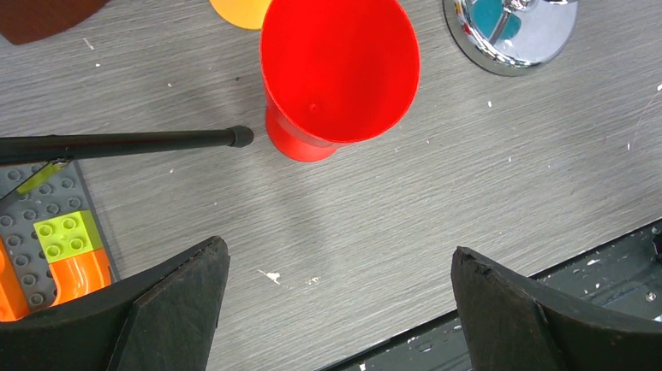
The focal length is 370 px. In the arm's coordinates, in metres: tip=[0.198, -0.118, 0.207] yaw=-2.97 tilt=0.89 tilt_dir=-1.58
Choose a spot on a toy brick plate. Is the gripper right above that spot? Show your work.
Toy brick plate: at (59, 197)
Going straight down, the gripper lands at: (295, 226)
Error right in the image: about -0.186 m
Error up in the image: about 0.025 m
Image right, in the arm's axes = (cos(yaw), sin(yaw)) = (cos(-2.97), sin(-2.97)) = (-0.985, -0.171)
Image up, in the arm's axes = (-sin(yaw), cos(yaw)) = (0.171, -0.985)
Move = error right * image right + error up * image up = -0.186 * (-0.985, -0.171) + 0.025 * (0.171, -0.985) = (0.187, 0.007) m
Goal = tip + move = (0.198, -0.118) + (0.187, 0.007) = (0.385, -0.111) m
Length of the move = sqrt(0.187^2 + 0.007^2) = 0.187 m
Lined up (within 0.02 m)? 0.187 >= 0.02, so no
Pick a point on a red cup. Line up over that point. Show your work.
Red cup: at (339, 47)
Going straight down, the gripper lands at: (295, 226)
Error right in the image: about 0.017 m
Error up in the image: about 0.119 m
Image right, in the arm's axes = (cos(yaw), sin(yaw)) = (cos(-2.97), sin(-2.97)) = (-0.985, -0.171)
Image up, in the arm's axes = (-sin(yaw), cos(yaw)) = (0.171, -0.985)
Move = error right * image right + error up * image up = 0.017 * (-0.985, -0.171) + 0.119 * (0.171, -0.985) = (0.004, -0.120) m
Goal = tip + move = (0.198, -0.118) + (0.004, -0.120) = (0.202, -0.238) m
Length of the move = sqrt(0.004^2 + (-0.120)^2) = 0.120 m
Lined up to begin with (within 0.02 m)? 0.120 >= 0.02, so no
